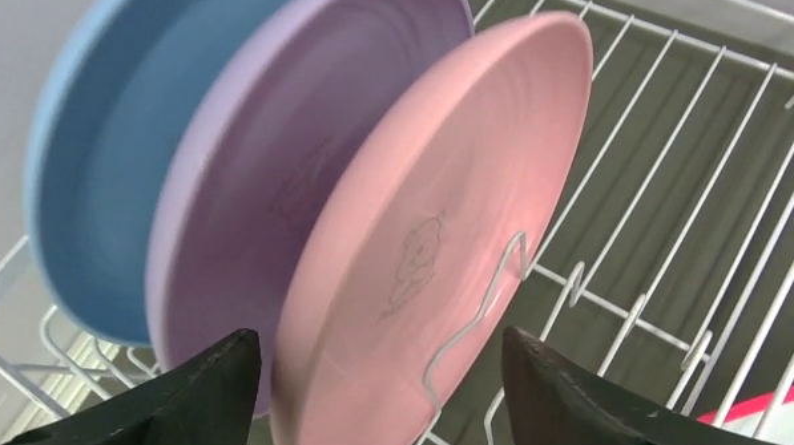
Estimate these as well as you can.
> Pulling the blue plate at (136, 68) toward the side edge of the photo it's farthest from: left or right?
Right.
> Rotate the picture 90 degrees clockwise: which edge, top or bottom, is the rack at (659, 276) now closer to?
Bottom.
> Is the blue plate at (136, 68) closer to the image's right edge than to its left edge?
No.
